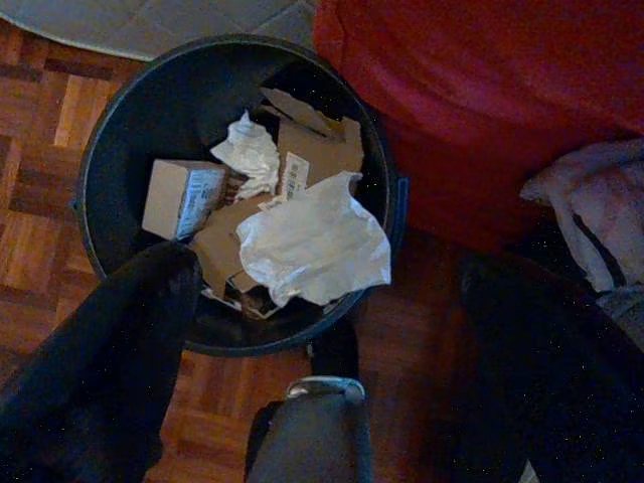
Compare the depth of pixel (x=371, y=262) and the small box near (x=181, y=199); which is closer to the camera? Pixel (x=371, y=262).
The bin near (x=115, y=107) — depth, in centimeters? Approximately 37.0 cm.
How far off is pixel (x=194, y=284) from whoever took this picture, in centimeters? Approximately 9.4 cm.
